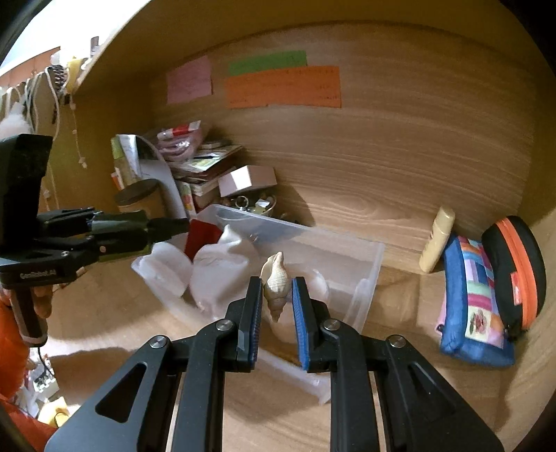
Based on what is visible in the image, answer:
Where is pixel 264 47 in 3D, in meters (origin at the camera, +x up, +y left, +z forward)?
(0.287, 0.015, 0.244)

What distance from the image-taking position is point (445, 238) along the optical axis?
220 millimetres

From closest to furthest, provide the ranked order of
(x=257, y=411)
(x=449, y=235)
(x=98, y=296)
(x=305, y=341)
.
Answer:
(x=305, y=341)
(x=257, y=411)
(x=449, y=235)
(x=98, y=296)

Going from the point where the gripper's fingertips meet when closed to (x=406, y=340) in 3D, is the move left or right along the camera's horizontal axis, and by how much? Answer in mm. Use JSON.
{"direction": "right", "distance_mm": 49}

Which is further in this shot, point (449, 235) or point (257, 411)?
point (449, 235)

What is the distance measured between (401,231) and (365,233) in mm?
64

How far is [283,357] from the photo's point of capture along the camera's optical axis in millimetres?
195

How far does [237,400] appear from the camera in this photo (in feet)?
0.53

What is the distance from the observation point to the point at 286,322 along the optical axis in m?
0.12

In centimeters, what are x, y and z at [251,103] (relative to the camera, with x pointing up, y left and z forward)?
(21.6, 3.9, 31.6)

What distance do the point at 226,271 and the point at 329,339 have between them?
0.11 metres

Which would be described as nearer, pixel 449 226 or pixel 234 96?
pixel 449 226

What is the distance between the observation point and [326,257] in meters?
0.26

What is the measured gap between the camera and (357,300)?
0.24 metres

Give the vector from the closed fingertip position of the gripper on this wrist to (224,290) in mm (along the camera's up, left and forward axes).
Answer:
(-8, 39, 26)

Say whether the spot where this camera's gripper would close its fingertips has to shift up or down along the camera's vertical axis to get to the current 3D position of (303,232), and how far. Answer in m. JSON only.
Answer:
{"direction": "up", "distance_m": 0.035}

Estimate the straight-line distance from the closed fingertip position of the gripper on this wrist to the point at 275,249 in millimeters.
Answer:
177

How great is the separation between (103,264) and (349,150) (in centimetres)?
49.8

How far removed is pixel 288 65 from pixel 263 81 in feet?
0.17

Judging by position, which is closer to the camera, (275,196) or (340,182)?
(340,182)

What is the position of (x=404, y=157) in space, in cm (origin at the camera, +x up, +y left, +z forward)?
(10.2, -18.0, 24.6)

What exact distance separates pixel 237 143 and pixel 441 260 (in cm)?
42.2

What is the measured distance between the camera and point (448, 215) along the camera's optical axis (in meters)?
0.21

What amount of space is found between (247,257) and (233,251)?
13 millimetres

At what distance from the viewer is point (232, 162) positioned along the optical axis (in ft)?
1.24

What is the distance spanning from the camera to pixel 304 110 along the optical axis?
283 millimetres

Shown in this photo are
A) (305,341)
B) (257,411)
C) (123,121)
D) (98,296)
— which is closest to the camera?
(305,341)
